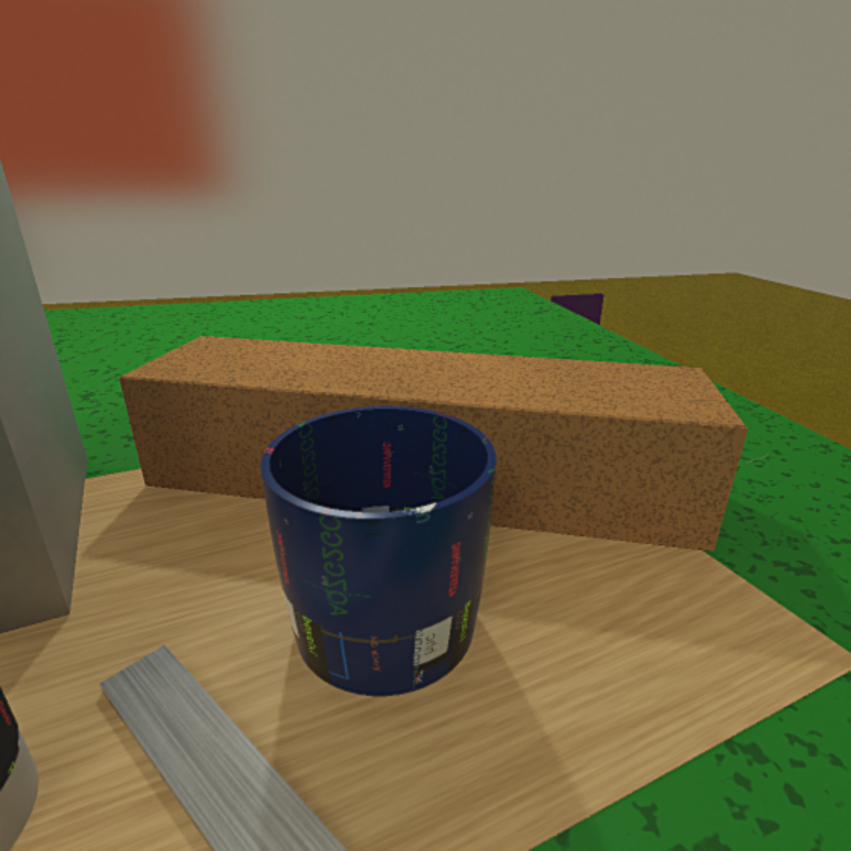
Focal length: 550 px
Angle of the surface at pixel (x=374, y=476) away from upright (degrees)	2°
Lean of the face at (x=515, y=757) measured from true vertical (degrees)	90°
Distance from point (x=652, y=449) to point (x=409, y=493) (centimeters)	9.1 centimeters
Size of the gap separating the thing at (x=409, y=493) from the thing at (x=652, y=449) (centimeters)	2.7 centimeters
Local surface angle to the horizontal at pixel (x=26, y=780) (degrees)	90°
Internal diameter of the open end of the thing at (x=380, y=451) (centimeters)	6.1 centimeters
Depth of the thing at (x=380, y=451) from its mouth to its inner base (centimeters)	5.7 centimeters
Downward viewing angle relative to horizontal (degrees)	25°
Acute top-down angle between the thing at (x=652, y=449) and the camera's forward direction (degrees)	79°
